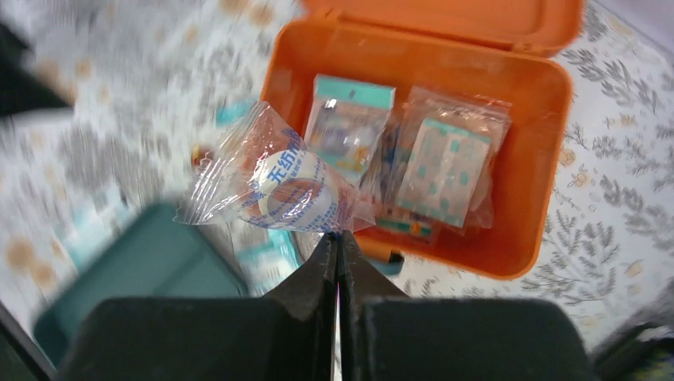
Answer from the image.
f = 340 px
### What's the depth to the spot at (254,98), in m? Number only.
0.39

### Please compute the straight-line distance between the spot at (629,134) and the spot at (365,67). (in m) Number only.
0.28

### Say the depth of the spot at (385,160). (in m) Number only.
0.33

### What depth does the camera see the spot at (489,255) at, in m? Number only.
0.28

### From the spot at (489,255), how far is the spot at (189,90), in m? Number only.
0.37

